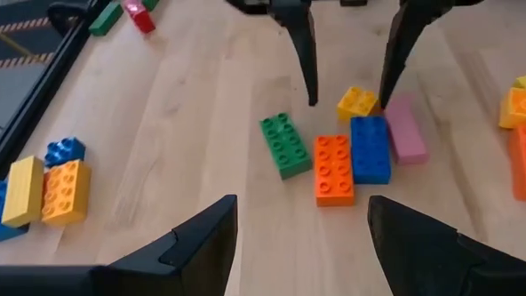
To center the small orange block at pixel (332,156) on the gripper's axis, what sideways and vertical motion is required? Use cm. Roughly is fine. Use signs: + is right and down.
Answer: [4, 3]
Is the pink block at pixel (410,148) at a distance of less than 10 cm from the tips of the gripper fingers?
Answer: No.
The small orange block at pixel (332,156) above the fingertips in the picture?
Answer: Yes.
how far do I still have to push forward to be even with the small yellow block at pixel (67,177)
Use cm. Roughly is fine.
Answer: 18
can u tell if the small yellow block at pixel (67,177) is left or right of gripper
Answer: left
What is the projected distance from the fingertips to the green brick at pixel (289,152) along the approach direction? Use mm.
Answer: 161
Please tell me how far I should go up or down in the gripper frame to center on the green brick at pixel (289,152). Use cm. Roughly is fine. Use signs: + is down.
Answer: 3
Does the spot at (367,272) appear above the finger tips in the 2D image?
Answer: No.
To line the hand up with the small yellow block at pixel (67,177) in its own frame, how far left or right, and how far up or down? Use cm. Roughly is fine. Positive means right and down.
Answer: [-23, 6]
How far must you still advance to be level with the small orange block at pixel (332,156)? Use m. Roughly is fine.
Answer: 0.15
